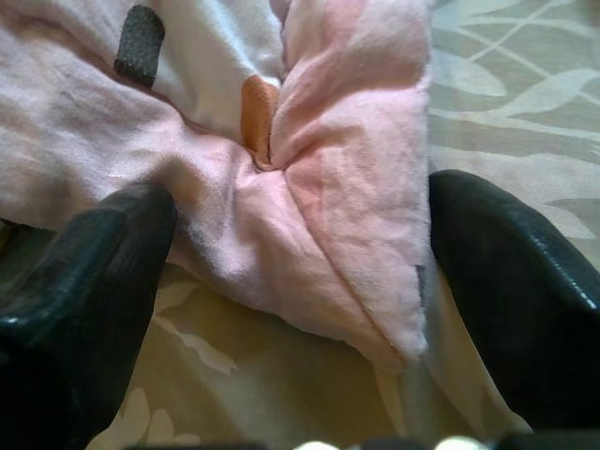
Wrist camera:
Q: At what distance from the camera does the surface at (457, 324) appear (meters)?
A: 0.091 m
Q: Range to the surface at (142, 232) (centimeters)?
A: 7.5 cm
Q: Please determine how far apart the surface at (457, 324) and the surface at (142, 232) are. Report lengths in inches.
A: 3.0 in
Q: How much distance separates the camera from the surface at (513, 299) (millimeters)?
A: 65 mm
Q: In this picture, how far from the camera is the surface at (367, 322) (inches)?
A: 3.0 in
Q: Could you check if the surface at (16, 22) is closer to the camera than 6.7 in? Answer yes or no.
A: yes
